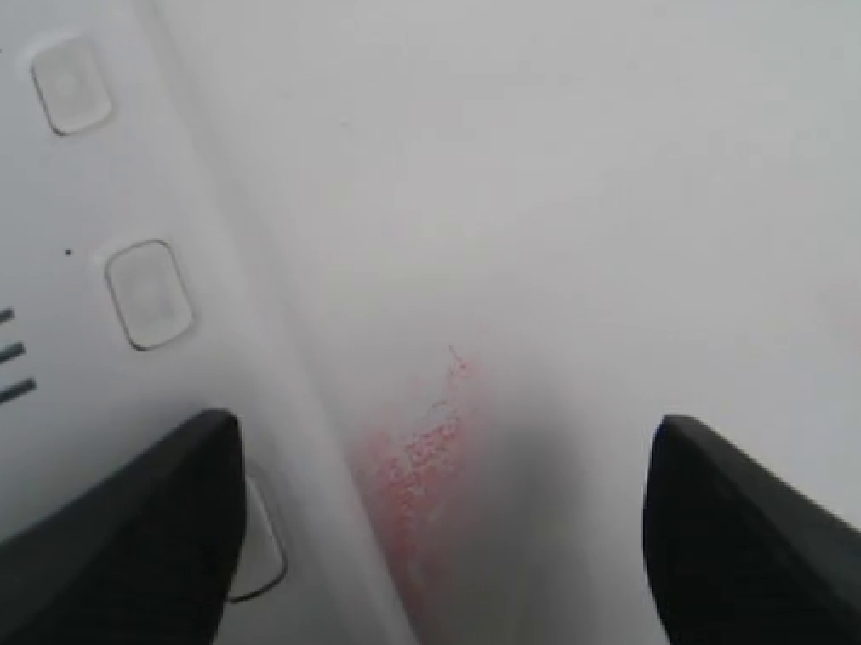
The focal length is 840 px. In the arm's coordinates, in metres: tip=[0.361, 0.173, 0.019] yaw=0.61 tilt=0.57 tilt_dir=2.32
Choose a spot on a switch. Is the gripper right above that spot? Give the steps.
Switch: pixel (153, 308)
Going straight down, the gripper lands at: (455, 509)
Error right in the picture ≈ -0.050 m
Error up in the picture ≈ 0.032 m
Picture right, in the arm's axes = (cos(yaw), sin(yaw)) = (cos(0.61), sin(0.61)) = (0.820, 0.573)
Picture up, in the arm's axes = (-sin(yaw), cos(yaw)) = (-0.573, 0.820)
Move = error right * picture right + error up * picture up = -0.050 * (0.820, 0.573) + 0.032 * (-0.573, 0.820) = (-0.059, -0.002) m
Goal = tip + move = (0.361, 0.173) + (-0.059, -0.002) = (0.302, 0.171) m
Length of the move = sqrt((-0.059)^2 + (-0.002)^2) = 0.059 m
Lined up (within 0.02 m)? 0.059 >= 0.02, so no
